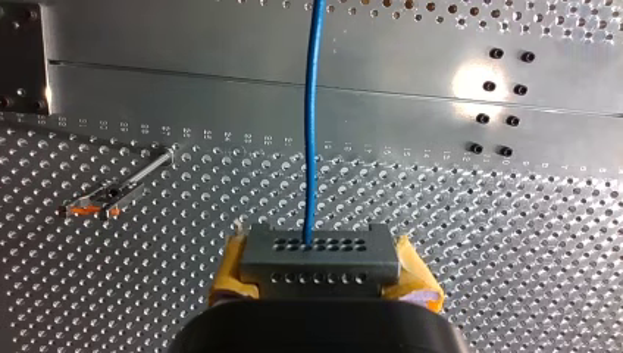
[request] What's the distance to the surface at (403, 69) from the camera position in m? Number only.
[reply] 0.419
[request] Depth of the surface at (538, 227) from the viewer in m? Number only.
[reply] 0.469
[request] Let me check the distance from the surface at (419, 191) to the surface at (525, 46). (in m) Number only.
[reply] 0.167
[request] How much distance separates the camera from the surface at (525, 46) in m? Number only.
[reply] 0.413
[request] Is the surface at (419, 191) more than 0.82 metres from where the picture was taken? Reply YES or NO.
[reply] NO.
